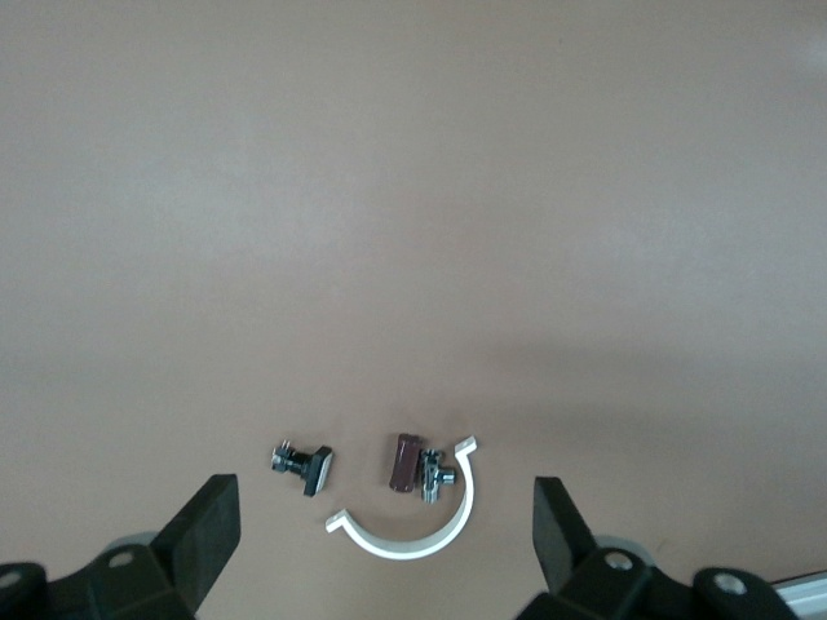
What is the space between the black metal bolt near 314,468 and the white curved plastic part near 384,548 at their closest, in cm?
3.7 centimeters
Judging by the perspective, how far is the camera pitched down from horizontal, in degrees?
85°
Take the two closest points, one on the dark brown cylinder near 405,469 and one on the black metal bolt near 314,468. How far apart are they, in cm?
7.0 centimeters
